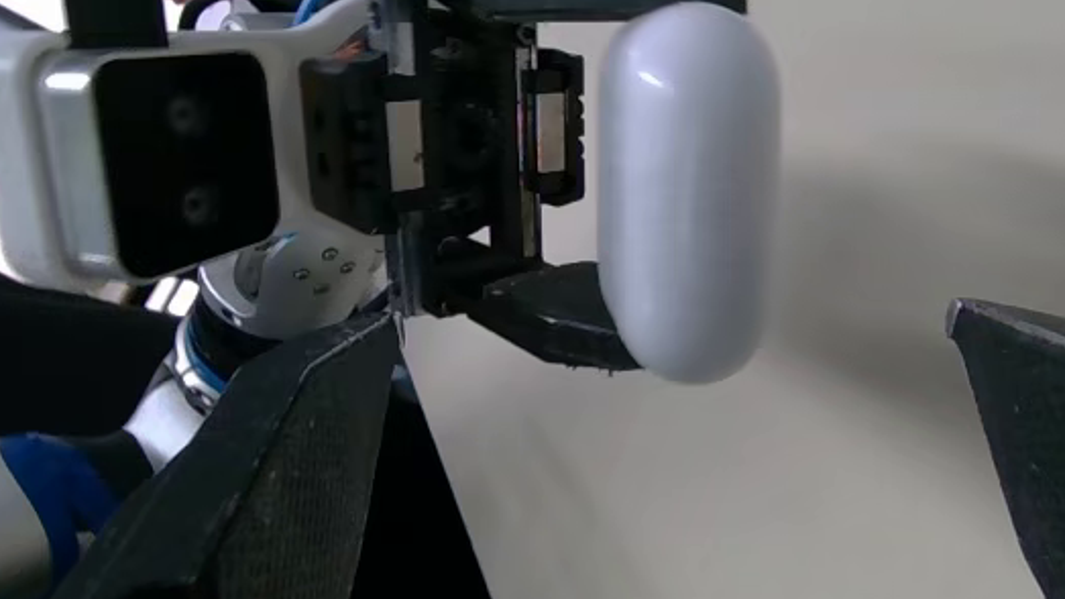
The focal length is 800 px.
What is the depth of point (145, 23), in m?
0.148
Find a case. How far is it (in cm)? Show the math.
Position in the image: (691, 190)
Opposite edges: (689, 5), (689, 382)
Size in pixels = 382 - 5 = 377 px
Real size ≈ 5.4 cm
Distance from the camera = focal length × real size / size in pixels = 800 × 5.4 / 377 = 11.5 cm
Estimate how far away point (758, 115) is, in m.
0.105
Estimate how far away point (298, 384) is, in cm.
7.3
